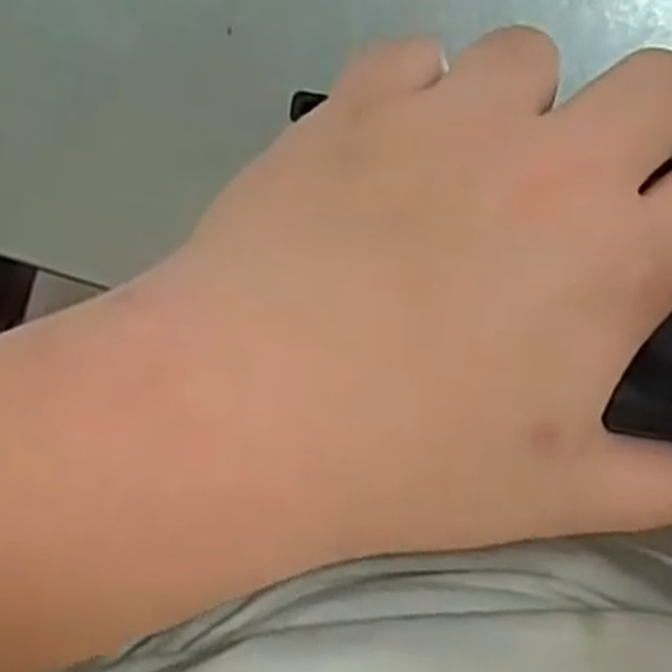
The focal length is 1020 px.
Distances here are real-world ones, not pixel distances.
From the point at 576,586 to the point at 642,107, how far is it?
15.2cm

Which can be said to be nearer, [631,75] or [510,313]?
[510,313]

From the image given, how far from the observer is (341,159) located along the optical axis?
0.19 m

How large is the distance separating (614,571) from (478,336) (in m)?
0.16

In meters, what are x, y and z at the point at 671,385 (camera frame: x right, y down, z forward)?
(0.075, 0.011, 0.224)

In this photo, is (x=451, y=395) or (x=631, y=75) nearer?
(x=451, y=395)

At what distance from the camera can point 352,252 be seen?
7.22 inches

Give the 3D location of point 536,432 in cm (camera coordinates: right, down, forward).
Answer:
(3.8, 1.8, 19.3)

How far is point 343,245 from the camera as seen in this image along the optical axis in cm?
18.4

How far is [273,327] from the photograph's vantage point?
186 millimetres

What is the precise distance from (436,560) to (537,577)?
30 millimetres

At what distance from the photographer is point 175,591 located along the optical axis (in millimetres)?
192

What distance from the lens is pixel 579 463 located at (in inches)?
8.09

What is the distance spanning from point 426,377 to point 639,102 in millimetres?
75

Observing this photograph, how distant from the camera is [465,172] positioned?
0.614 ft

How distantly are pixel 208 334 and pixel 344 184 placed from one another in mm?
37

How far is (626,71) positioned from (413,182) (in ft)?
0.18

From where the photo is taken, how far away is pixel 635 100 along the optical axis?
20.1 cm

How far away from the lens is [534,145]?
0.629 feet

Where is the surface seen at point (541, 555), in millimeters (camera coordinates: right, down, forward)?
(61, 65, 300)
